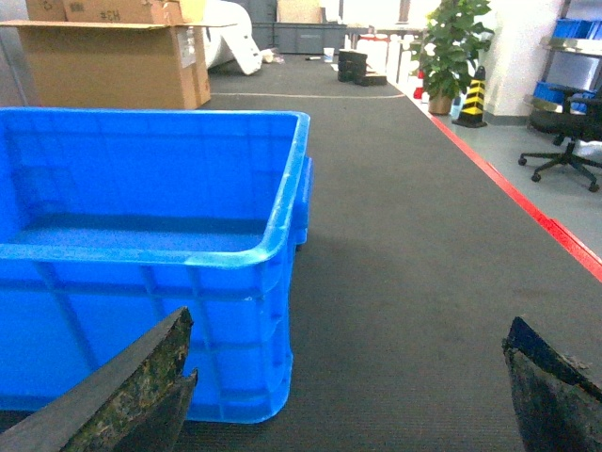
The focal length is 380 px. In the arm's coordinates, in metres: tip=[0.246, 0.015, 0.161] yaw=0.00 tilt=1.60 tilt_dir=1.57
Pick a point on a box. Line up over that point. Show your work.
Box: at (151, 282)
Where the gripper would land: below the picture
Error right in the picture ≈ -0.102 m
Error up in the picture ≈ 0.100 m
Picture right, in the arm's axes = (cos(yaw), sin(yaw)) = (cos(0.00), sin(0.00)) = (1.000, 0.000)
Picture up, in the arm's axes = (-sin(yaw), cos(yaw)) = (0.000, 1.000)
Move = error right × picture right + error up × picture up = -0.102 × (1.000, 0.000) + 0.100 × (0.000, 1.000) = (-0.102, 0.100) m
New position = tip + move = (0.246, 0.015) + (-0.102, 0.100) = (0.144, 0.115) m
Distance to move = √((-0.102)² + 0.100²) = 0.143 m
Lined up to begin with (within 0.02 m)? 0.143 ≥ 0.02, so no
